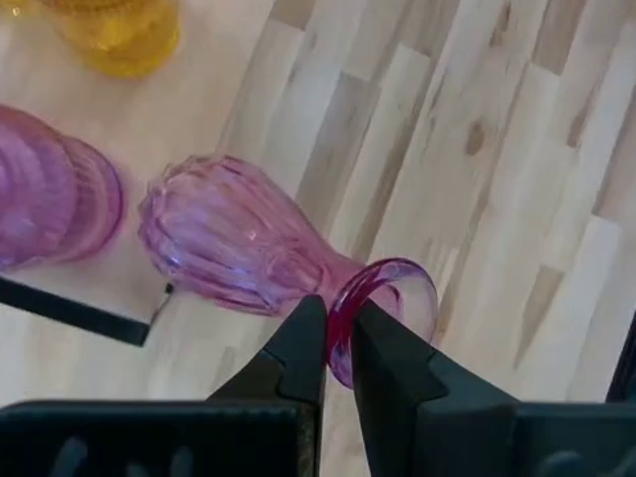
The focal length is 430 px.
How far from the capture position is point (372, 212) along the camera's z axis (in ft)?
1.379

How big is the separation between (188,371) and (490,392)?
0.364 metres

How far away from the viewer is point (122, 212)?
23.2 centimetres

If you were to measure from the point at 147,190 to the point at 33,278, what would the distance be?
0.077m

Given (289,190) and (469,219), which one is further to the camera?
(469,219)

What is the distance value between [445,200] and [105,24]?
34.5cm

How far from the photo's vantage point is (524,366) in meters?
0.461

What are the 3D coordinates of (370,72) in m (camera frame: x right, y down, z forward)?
(0.050, -0.161, 0.417)

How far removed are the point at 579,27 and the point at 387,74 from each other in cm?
22.9

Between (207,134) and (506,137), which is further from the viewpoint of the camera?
(506,137)

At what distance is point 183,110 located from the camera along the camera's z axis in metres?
0.240

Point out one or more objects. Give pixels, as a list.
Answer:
- pink ribbed vase (227, 239)

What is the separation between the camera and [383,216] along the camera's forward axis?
0.423 m

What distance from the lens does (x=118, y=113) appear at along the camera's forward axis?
9.13 inches

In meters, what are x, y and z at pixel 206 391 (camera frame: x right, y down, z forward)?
(-0.103, 0.140, 0.387)

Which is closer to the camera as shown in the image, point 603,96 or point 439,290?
point 439,290

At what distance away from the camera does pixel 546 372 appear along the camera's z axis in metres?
0.468

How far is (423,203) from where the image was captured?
432 millimetres
